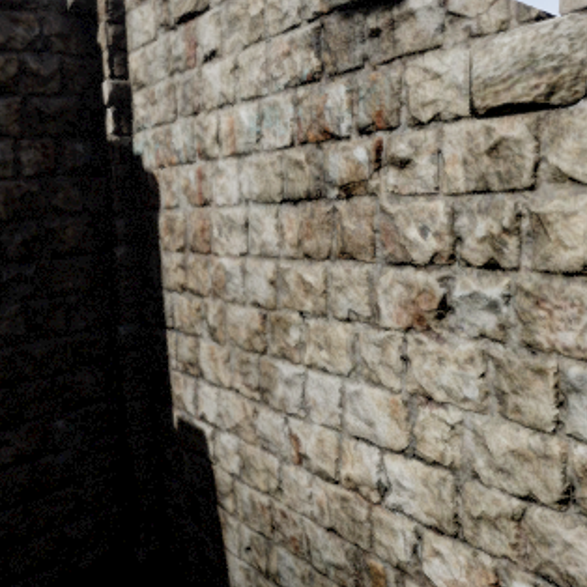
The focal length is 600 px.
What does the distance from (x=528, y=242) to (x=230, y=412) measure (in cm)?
371

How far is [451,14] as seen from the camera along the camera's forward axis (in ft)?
12.3

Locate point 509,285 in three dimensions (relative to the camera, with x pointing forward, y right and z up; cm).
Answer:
(371, 132, 6)

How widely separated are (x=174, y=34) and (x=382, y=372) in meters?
4.24

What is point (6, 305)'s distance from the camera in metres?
6.81

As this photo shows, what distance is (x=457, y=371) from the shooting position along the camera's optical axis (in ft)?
13.4

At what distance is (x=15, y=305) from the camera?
6.88 metres

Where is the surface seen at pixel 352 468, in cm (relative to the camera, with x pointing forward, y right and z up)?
(495, 48, -142)

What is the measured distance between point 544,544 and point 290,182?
10.6 feet

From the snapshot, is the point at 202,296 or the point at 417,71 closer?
the point at 417,71

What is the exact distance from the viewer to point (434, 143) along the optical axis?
3.97 meters

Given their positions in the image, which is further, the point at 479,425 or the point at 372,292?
the point at 372,292

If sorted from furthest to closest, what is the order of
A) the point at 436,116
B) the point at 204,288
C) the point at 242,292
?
1. the point at 204,288
2. the point at 242,292
3. the point at 436,116

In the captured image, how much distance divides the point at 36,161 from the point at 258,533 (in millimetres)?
4852

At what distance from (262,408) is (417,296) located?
2254 mm

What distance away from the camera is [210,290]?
6293mm

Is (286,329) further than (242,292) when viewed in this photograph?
No

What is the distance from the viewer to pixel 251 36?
529 cm

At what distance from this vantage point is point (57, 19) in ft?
22.5

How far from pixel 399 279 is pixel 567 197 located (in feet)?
4.26

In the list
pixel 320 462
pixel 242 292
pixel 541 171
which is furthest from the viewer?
pixel 242 292

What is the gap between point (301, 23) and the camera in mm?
4774

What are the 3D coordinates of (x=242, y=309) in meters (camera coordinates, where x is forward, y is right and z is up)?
(5.89, -0.51, -0.15)
